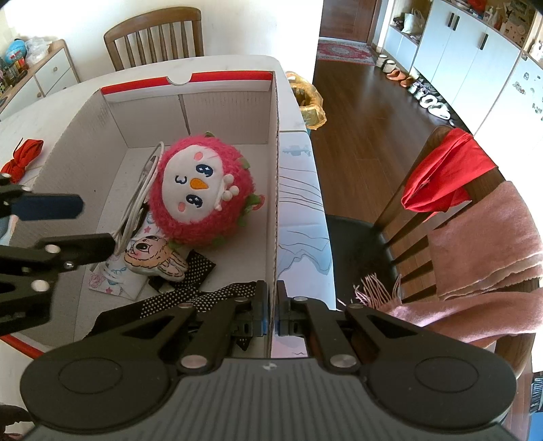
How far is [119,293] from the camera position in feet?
0.694

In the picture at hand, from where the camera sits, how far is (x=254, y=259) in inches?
9.46

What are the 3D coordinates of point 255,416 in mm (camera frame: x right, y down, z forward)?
(-2, 38, 40)

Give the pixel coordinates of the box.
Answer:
[275, 190]

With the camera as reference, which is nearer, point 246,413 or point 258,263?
point 246,413

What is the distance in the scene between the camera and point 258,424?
38mm

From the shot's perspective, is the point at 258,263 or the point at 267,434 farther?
the point at 258,263

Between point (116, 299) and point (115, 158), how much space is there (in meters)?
0.181

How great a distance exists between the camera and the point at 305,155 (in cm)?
28.9

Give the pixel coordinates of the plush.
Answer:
(204, 193)

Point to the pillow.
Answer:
(153,258)

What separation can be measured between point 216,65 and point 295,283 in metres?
0.406

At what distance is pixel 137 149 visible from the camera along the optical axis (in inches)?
11.97

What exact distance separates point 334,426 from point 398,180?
142.1 cm

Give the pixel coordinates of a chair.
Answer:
(451, 217)

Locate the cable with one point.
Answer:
(139, 200)

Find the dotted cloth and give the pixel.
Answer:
[200,268]

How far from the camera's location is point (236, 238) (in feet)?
0.819

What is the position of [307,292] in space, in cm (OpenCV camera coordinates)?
(3.6, 5.8, 21.3)

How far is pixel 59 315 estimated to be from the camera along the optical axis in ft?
0.546

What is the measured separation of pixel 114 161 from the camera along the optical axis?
277 millimetres

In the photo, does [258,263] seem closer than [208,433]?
No

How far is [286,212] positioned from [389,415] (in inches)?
8.62
